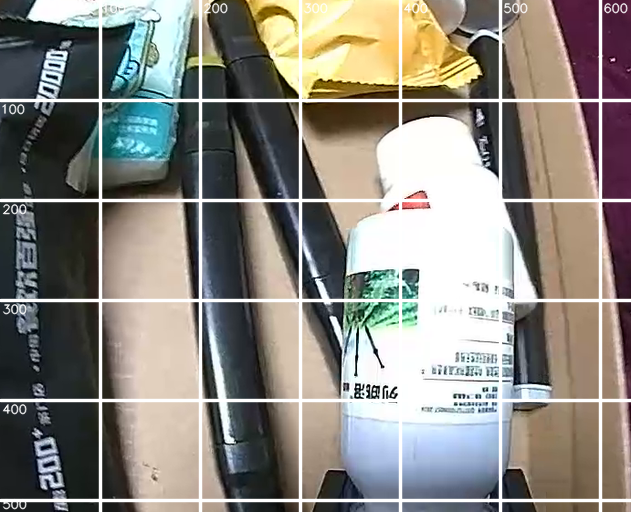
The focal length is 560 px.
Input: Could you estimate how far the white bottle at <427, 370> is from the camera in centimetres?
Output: Roughly 9cm.
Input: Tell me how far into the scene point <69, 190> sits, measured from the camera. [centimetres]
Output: 12cm, roughly.
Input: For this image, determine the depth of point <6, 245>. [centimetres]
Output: Close to 10cm.
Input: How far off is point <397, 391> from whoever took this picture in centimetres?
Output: Point <397, 391> sits about 9cm away.
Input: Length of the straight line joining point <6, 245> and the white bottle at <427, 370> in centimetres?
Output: approx 8cm
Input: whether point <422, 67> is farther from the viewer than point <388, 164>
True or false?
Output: true
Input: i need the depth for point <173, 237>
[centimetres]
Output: Somewhere near 15cm.
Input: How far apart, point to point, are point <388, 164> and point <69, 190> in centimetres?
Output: It's about 8cm.
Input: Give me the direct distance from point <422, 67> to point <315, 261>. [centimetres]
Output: It's about 8cm.
